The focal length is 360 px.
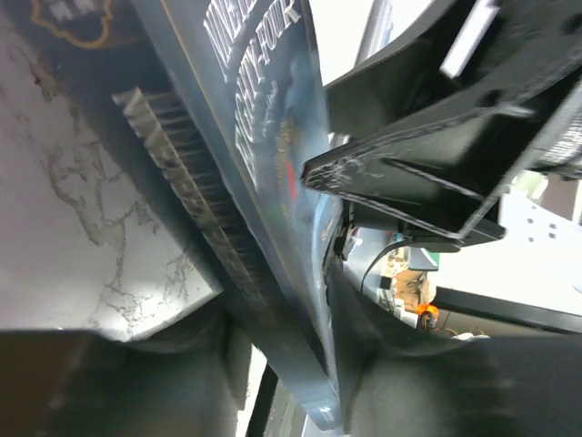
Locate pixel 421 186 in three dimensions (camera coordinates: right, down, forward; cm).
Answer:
(5.8, -1.6, 16.4)

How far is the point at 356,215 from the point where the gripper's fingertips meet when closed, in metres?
0.240

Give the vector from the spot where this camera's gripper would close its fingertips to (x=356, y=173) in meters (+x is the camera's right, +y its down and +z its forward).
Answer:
(0.028, -0.039, 0.007)

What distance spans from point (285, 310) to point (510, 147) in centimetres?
11.5

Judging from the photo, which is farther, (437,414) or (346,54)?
(346,54)

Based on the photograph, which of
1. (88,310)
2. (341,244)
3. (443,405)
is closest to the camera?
(443,405)

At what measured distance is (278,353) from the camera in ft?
0.371

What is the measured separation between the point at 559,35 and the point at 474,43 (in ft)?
0.229

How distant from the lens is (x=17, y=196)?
9.4 cm

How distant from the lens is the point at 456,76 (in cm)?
19.6

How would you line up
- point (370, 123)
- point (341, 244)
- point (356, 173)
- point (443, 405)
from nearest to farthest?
point (443, 405)
point (356, 173)
point (370, 123)
point (341, 244)

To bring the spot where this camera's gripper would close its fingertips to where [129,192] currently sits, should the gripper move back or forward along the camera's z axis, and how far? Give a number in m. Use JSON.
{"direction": "back", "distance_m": 0.021}

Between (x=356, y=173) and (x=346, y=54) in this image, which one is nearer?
(x=356, y=173)

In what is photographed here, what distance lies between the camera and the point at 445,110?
0.141m

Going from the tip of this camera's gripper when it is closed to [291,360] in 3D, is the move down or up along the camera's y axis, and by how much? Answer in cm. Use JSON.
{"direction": "down", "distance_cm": 2.7}

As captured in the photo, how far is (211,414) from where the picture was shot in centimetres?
6.4

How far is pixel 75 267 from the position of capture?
0.370 ft

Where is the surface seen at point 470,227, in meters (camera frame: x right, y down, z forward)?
(0.082, 0.003, 0.166)

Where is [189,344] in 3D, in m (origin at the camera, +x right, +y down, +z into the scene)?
(-0.019, 0.022, 0.064)

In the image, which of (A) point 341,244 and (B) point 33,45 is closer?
(B) point 33,45

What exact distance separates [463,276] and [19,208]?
378.1 centimetres

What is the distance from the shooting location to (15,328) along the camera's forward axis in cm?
9.9

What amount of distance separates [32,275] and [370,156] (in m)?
0.125

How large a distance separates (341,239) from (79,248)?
0.302 meters

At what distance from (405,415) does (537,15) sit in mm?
177

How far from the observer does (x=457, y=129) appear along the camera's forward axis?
0.472 ft

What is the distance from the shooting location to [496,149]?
15.0cm
